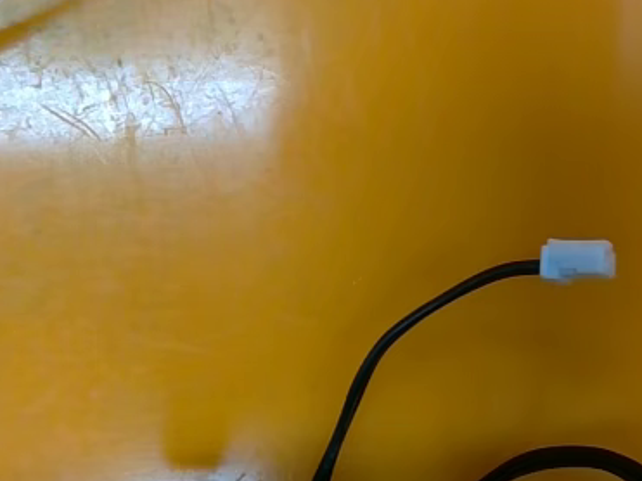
what depth is the white plug at
Measure in centimeters. Reply in plain English. -> Roughly 11.0 cm.
How long is the white plug physically in centimeters? Reply in plain English. -> About 1.2 cm, I think.
